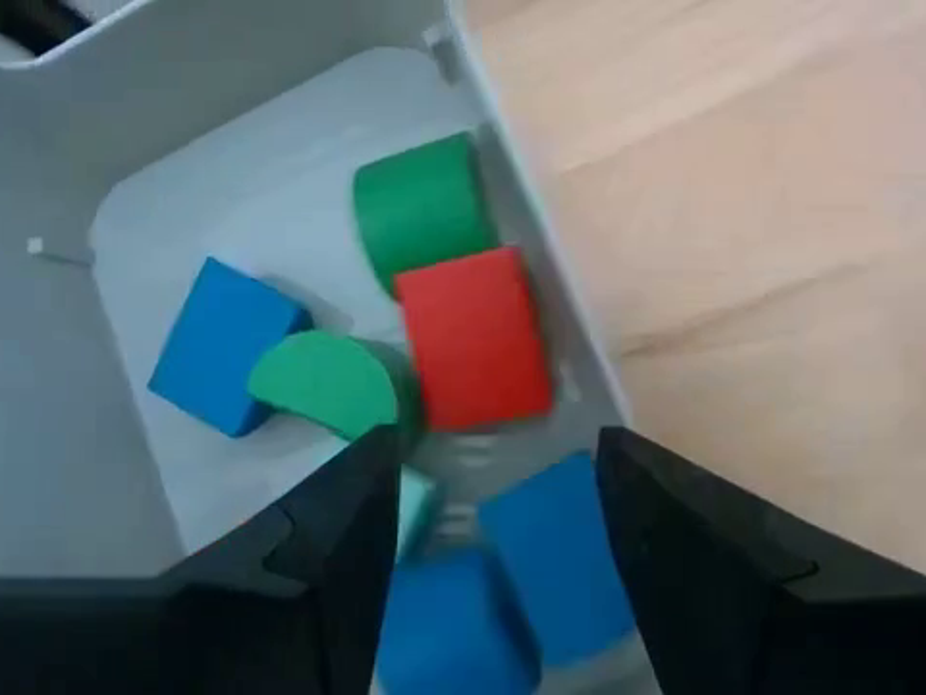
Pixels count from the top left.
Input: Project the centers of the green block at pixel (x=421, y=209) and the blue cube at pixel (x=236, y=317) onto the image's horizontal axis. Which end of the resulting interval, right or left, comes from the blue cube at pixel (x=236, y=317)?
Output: Left.
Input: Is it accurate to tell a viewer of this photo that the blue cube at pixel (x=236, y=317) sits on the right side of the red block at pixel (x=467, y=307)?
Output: No.
